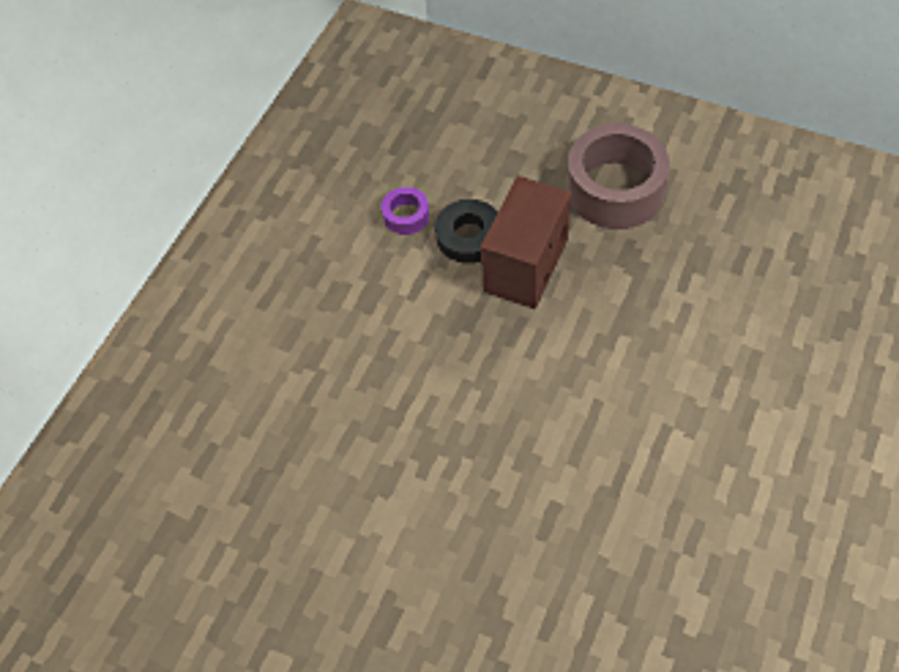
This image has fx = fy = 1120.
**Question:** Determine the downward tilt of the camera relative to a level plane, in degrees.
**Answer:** 59

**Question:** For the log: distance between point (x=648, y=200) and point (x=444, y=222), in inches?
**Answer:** 8.4

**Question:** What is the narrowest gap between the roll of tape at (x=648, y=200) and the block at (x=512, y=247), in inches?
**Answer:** 1.2

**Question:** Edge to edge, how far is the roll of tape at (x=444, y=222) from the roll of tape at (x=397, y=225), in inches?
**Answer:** 0.5

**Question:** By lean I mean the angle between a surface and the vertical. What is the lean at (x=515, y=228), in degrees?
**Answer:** 90

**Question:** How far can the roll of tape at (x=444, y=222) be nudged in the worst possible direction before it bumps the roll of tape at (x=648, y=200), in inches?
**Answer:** 3.2

